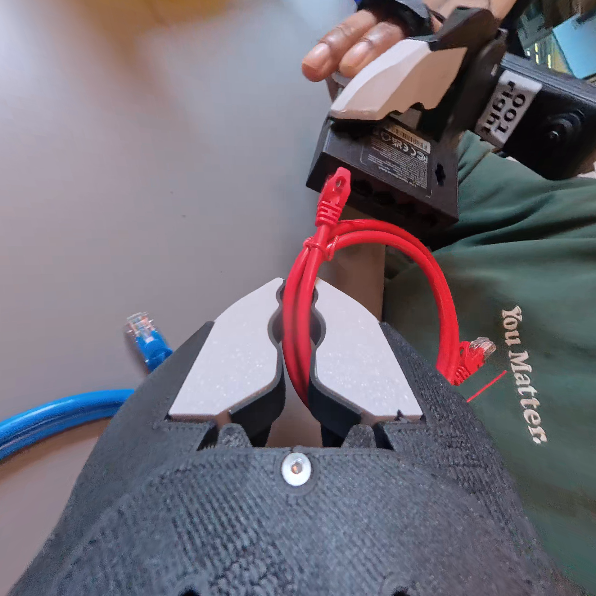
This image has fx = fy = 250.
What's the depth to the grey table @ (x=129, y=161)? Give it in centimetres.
I'd say 13.5 cm.

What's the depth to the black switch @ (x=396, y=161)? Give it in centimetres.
I'd say 13.4 cm.

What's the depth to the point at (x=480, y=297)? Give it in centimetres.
I'd say 28.2 cm.

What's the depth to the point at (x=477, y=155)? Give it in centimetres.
I'd say 35.1 cm.

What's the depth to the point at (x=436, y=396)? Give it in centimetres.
I'd say 6.9 cm.

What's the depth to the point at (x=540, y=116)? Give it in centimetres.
I'd say 16.1 cm.

